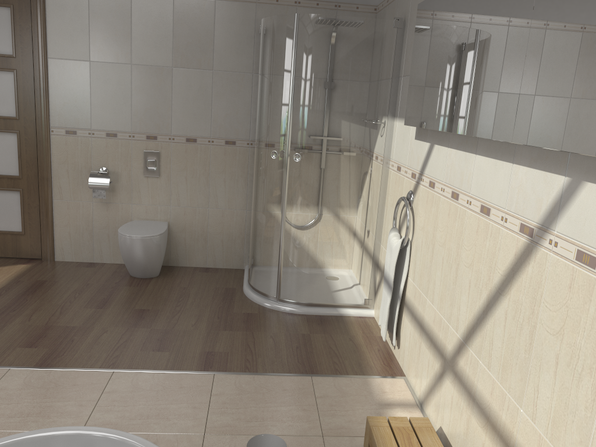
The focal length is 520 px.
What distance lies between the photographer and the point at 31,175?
13.2 ft

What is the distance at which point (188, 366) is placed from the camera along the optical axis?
2.69 m

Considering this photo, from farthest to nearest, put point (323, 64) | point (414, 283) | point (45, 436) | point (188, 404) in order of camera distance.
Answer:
point (323, 64) > point (414, 283) > point (188, 404) > point (45, 436)

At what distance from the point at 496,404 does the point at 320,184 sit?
6.08 feet

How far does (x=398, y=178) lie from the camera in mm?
3085

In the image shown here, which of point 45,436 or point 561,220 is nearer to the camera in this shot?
point 561,220

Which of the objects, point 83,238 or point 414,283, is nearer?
point 414,283

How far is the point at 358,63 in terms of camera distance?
314 centimetres

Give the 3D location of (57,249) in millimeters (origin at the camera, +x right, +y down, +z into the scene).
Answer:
(-1934, 208, 4148)

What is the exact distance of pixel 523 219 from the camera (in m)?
1.63

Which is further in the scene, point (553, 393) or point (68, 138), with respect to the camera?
point (68, 138)

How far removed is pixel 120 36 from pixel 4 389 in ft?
8.49

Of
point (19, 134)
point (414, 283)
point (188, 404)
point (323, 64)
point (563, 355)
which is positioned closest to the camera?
point (563, 355)

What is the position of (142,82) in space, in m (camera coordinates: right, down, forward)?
(-1.18, -1.07, 3.90)

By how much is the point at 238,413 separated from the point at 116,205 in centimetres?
236

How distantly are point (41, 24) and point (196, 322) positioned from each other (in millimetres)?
2456

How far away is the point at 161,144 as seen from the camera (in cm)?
402

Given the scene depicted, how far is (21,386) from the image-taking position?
240 cm

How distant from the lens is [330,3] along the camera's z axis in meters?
3.87

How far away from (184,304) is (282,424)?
4.74ft

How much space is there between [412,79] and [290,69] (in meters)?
0.88

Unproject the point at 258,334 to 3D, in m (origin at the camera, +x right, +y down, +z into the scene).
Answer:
(-0.24, 0.67, 3.11)

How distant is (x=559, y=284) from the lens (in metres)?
1.43
